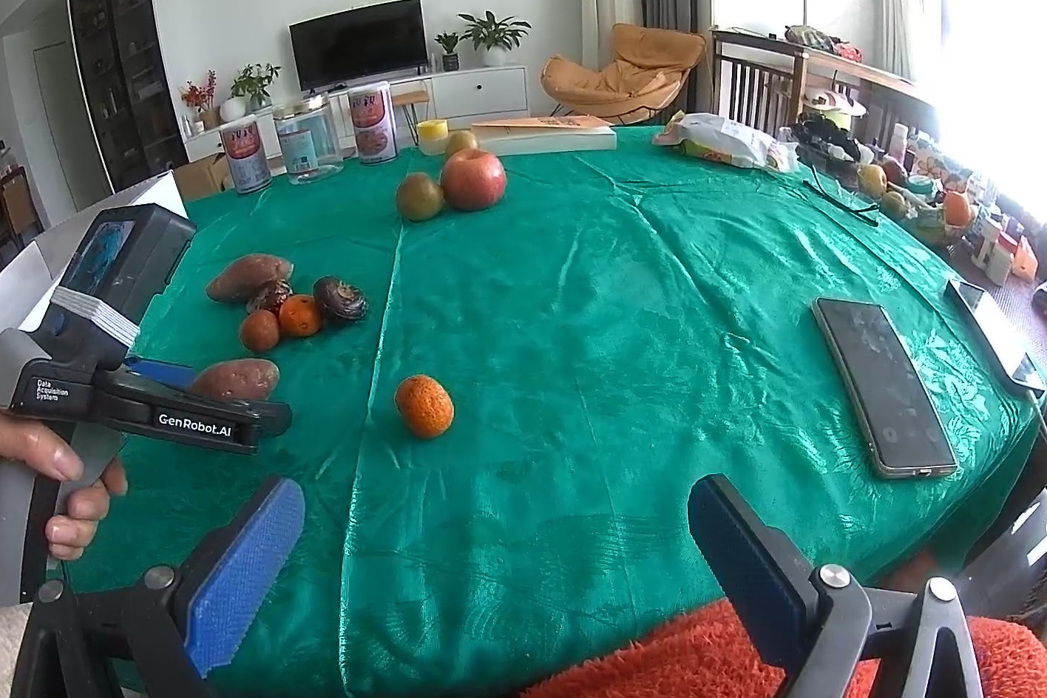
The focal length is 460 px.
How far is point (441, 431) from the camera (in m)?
0.230
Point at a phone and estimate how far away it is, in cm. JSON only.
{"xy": [854, 343], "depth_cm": 24.6}
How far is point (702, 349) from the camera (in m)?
0.269
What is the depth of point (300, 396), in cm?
26.7
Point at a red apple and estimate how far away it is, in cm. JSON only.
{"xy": [472, 177], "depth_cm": 42.5}
